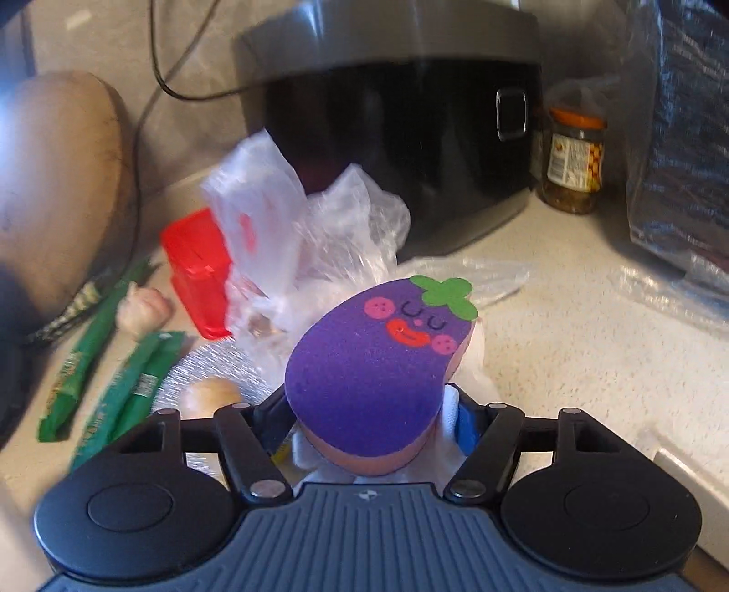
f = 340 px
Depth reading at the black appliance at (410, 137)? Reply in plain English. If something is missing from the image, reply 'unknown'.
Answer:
Seen from the camera, the black appliance at (410, 137) lies at a depth of 0.21 m.
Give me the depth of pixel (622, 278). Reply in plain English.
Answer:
In camera coordinates, pixel (622, 278) has a depth of 0.24 m.
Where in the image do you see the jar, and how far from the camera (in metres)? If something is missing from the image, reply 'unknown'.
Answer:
(574, 164), 0.29 m
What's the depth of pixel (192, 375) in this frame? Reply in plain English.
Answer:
In camera coordinates, pixel (192, 375) has a depth of 0.20 m.
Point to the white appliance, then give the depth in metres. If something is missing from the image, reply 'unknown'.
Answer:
unknown
